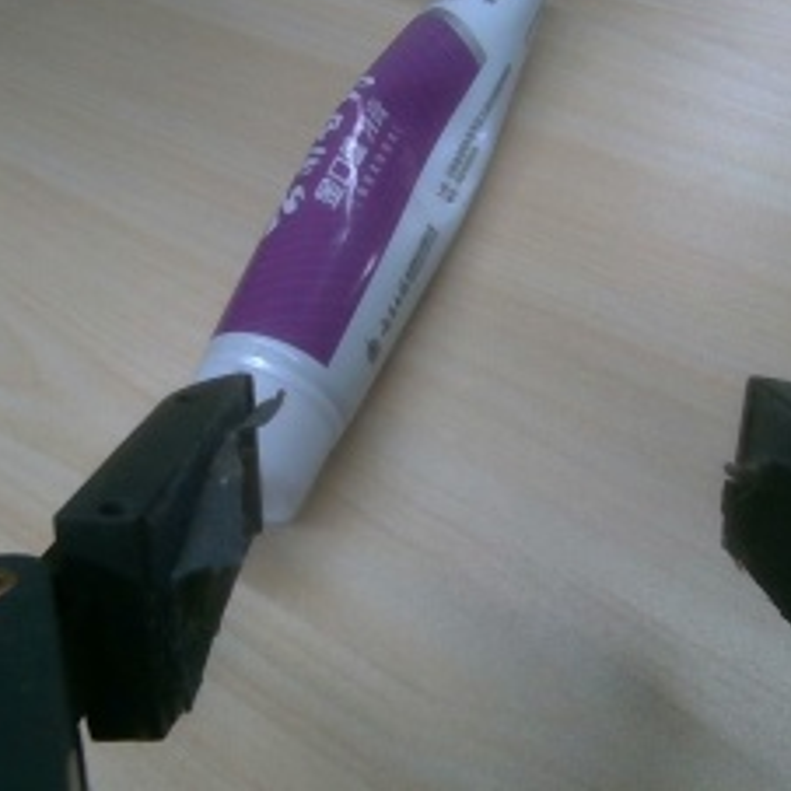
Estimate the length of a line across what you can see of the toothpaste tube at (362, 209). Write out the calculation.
Real span ≈ 3.5 cm
Endpoints: (299, 174), (443, 255)
Span in pixels = sqrt((443 - 299)^2 + (255 - 174)^2) = 165 px
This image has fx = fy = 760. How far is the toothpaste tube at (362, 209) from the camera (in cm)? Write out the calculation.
Distance from the camera = focal length * real span / span in pixels = 760 * 3.5 / 165 = 16.1 cm
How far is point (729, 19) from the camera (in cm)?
23.1
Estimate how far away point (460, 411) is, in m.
0.159
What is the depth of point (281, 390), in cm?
13.0
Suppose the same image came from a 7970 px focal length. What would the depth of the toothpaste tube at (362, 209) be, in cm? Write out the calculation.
Distance from the camera = focal length * real span / span in pixels = 7970 * 3.5 / 165 = 169.1 cm
